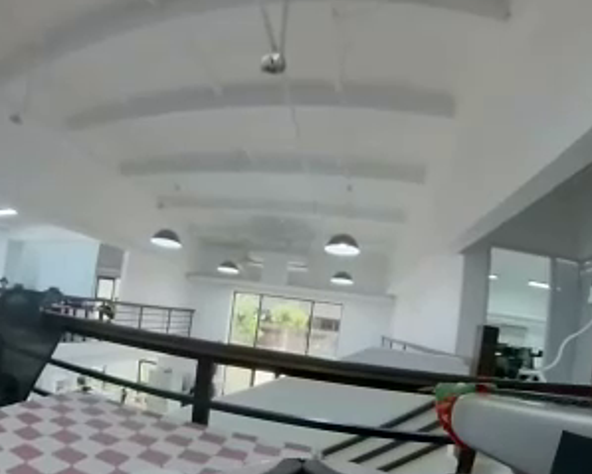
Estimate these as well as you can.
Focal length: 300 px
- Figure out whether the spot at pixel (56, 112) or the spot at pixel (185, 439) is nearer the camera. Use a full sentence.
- Of the spot at pixel (185, 439) and the spot at pixel (56, 112), the lower depth value goes to the spot at pixel (185, 439).
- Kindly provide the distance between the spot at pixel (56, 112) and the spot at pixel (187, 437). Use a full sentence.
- Taking depth into account, the spot at pixel (56, 112) and the spot at pixel (187, 437) are 15.4 feet apart.
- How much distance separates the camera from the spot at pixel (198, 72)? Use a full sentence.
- From where the picture was taken, the spot at pixel (198, 72) is about 10.5 feet away.
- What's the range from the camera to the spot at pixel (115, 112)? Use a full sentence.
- In this image, the depth of the spot at pixel (115, 112) is roughly 12.1 feet.
